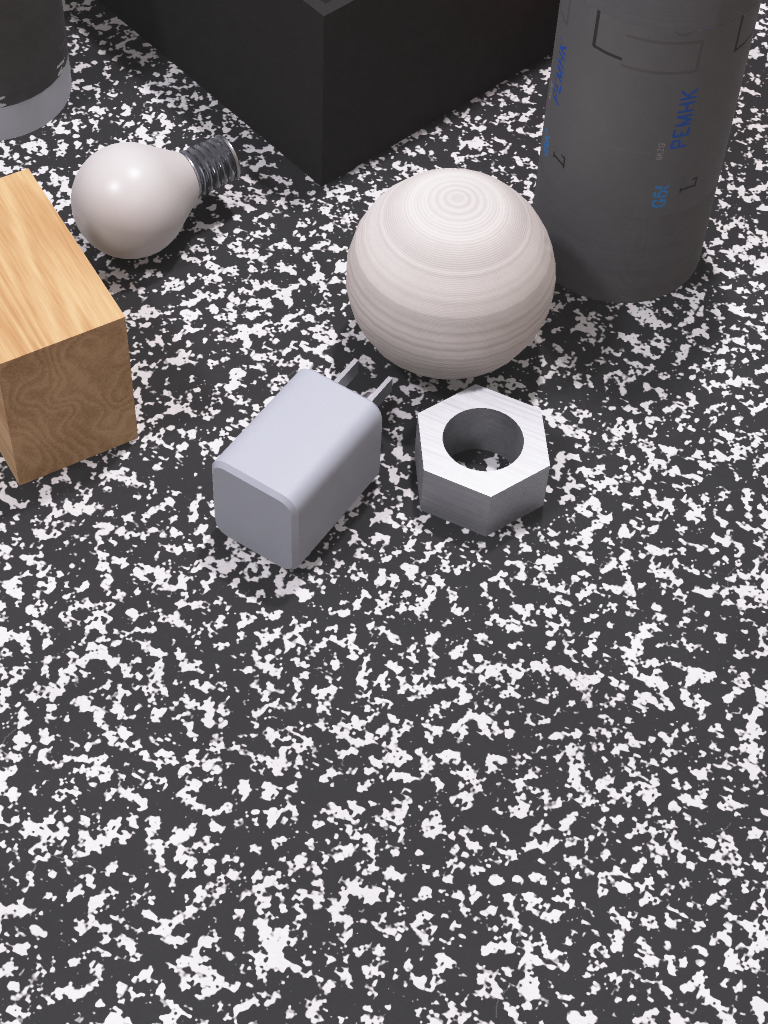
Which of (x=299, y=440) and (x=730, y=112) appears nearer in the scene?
(x=299, y=440)

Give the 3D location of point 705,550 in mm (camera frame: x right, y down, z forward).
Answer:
(99, 12, 587)

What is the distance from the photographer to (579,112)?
59.4cm

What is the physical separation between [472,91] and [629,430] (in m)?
0.164

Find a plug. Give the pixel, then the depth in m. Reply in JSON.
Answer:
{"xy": [299, 465], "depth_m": 0.556}

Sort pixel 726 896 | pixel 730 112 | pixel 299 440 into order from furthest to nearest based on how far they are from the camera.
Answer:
pixel 730 112, pixel 299 440, pixel 726 896

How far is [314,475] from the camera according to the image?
0.555 meters

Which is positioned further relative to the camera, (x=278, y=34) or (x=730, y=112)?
(x=278, y=34)

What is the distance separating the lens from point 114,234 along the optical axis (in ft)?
2.061

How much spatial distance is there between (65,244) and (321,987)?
23.4 cm

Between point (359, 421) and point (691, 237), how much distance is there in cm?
14.4

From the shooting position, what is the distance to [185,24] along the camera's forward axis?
691mm

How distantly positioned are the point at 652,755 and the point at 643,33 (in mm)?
210

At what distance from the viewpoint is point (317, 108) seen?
65.1cm

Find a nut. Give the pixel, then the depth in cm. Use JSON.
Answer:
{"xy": [491, 432], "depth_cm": 60.0}

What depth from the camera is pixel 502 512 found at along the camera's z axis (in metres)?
0.582

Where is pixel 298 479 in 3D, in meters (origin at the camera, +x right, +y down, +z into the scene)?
(-0.025, -0.009, 0.553)

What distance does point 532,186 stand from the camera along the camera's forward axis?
0.681 metres

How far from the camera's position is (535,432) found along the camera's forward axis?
1.924 feet
